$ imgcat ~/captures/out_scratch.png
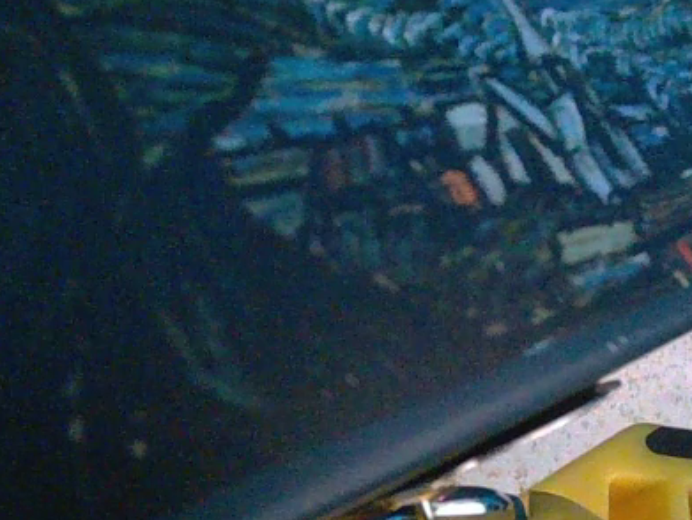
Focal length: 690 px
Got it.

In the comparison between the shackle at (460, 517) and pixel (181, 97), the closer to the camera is pixel (181, 97).
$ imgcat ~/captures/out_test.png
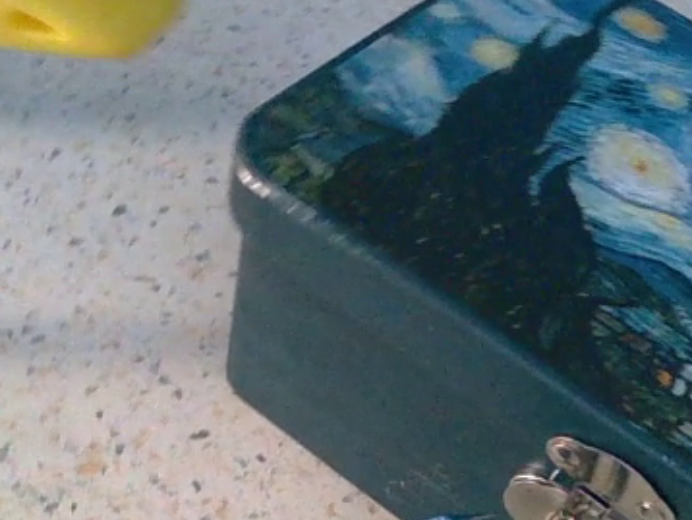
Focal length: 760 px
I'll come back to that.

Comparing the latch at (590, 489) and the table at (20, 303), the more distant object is the table.
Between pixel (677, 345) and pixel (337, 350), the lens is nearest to pixel (677, 345).
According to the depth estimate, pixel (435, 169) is 5.5 inches from the camera.
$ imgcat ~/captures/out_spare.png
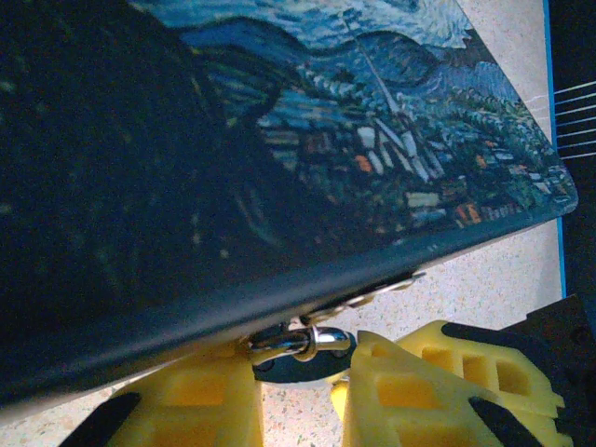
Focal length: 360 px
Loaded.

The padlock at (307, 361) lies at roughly 3.3 inches from the camera.
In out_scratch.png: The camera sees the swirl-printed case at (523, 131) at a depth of 2.5 inches.
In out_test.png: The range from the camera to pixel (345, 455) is 6.7 inches.
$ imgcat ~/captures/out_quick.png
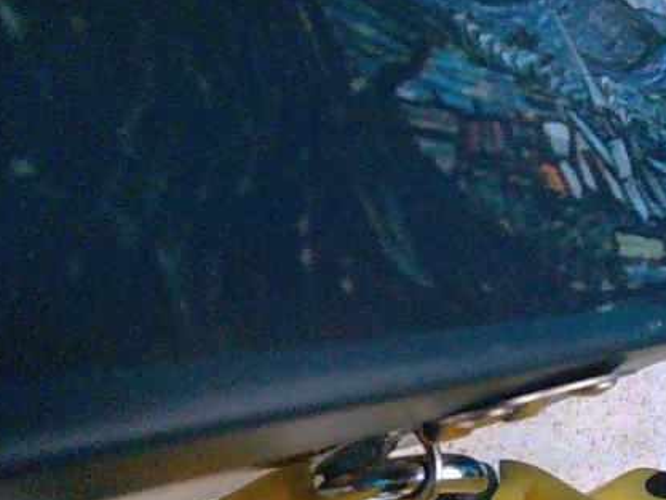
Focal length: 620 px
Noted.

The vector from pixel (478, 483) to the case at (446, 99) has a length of 2.0 inches.
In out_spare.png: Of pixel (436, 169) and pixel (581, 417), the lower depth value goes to pixel (436, 169).
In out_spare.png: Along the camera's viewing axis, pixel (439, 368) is 2.8 inches out.
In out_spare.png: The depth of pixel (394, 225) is 2.5 inches.
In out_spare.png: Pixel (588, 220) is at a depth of 22.1 inches.
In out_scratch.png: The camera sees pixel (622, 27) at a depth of 2.9 inches.
